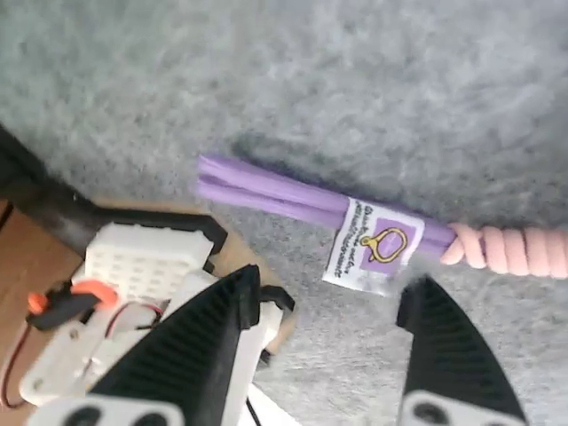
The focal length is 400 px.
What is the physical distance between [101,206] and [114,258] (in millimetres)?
26

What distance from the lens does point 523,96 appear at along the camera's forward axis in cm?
10.9

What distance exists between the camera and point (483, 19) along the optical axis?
10.0 cm

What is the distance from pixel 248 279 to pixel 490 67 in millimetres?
90

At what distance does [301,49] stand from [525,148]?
0.236ft

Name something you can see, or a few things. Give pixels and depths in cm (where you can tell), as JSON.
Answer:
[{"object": "purple strap", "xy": [266, 191], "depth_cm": 14.0}, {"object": "white label", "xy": [373, 248], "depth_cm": 14.0}, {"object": "pink braided cord", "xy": [515, 248]}]

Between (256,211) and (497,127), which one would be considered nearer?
(497,127)

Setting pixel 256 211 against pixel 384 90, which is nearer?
pixel 384 90

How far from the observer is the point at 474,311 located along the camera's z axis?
16.7 cm

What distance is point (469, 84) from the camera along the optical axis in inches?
4.36

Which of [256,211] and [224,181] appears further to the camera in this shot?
[256,211]

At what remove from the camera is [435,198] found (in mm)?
137

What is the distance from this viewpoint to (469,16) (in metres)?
0.100

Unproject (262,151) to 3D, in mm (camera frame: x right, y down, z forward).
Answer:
(-11, -22, 143)

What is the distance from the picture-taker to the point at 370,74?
115 mm

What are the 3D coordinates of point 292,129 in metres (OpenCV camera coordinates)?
(0.000, -0.028, 0.133)

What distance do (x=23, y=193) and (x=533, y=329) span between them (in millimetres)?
237

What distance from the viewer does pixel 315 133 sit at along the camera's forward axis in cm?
13.2
